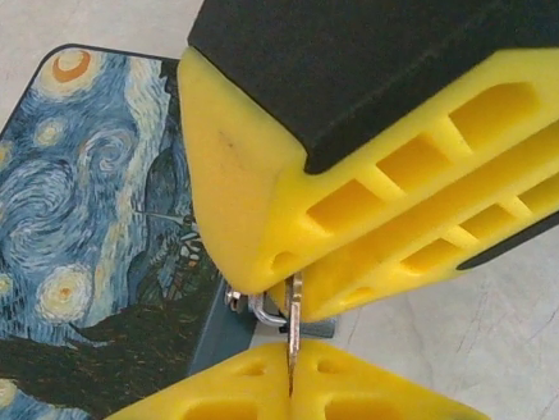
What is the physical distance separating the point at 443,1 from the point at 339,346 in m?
0.21

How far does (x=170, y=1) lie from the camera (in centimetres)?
34.5

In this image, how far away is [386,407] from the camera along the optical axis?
0.233ft

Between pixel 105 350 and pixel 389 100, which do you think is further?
pixel 105 350

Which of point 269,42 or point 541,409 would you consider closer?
point 269,42

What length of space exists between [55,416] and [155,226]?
2.96 inches

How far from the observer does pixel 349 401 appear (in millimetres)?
71

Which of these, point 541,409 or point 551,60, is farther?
point 541,409

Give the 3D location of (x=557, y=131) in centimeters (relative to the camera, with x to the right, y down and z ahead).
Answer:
(4.1, -1.2, 7.3)

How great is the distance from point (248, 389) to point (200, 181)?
0.03 m

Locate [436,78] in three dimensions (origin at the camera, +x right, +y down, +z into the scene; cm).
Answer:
(1.6, -1.3, 5.0)

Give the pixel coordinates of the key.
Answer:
[293, 333]

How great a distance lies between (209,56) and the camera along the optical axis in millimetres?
69

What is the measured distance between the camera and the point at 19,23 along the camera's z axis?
36.6 cm

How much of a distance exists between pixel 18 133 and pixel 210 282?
0.12 meters

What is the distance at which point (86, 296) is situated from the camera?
19.5 centimetres

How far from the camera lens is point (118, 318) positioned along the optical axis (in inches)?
7.45

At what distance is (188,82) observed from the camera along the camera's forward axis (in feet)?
0.23
